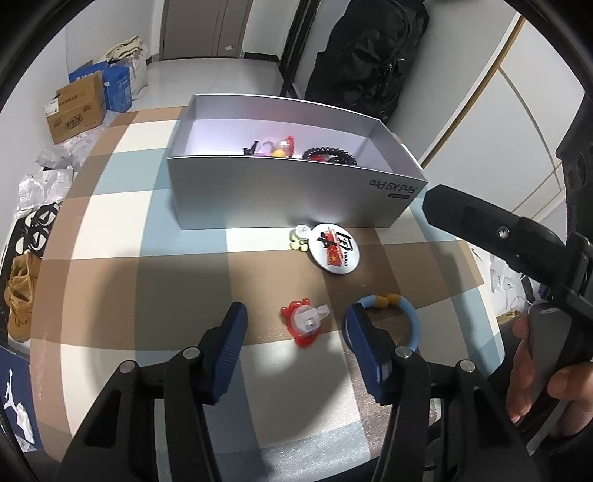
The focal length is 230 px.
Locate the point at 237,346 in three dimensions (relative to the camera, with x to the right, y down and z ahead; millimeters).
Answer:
(-26, 41, 93)

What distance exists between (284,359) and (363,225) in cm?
12.4

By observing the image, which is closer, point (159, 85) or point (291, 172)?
point (291, 172)

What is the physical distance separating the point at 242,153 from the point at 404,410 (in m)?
0.223

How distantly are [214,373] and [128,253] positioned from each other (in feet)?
0.370

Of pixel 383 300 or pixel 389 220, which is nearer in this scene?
pixel 383 300

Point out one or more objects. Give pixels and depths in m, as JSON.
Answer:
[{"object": "white clip", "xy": [304, 323], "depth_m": 0.123}, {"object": "small white charm", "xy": [300, 237], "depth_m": 0.158}, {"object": "round China badge", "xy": [335, 249], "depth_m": 0.163}, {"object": "silver box", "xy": [289, 200], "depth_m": 0.144}]

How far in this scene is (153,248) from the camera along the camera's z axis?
13.2cm

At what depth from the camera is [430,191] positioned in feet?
0.265

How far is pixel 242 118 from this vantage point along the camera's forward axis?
0.171 meters

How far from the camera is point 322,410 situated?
10.9 centimetres

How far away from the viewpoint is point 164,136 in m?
0.191

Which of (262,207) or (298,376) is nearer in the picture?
(298,376)

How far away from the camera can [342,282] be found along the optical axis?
157mm

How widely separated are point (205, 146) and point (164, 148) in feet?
0.149

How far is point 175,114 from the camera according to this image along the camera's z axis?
216 mm

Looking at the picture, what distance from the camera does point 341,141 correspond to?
21.2 cm

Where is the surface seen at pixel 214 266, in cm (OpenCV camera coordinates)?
(-5.2, 0.8, 13.9)
